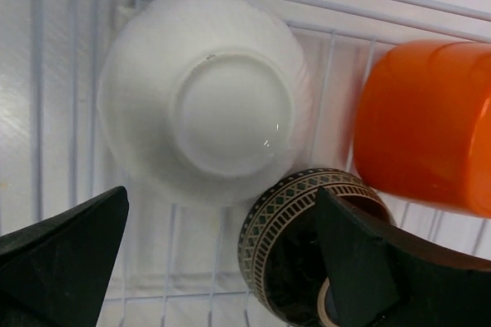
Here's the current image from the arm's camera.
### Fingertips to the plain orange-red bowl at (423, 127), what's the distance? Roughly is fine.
About 5 inches

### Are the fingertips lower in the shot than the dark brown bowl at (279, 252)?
No

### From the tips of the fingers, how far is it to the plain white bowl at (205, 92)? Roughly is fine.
About 2 inches

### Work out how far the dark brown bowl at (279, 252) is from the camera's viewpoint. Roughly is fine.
About 7 inches

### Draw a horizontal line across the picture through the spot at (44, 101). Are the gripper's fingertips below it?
Yes

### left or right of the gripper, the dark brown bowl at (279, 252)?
Right

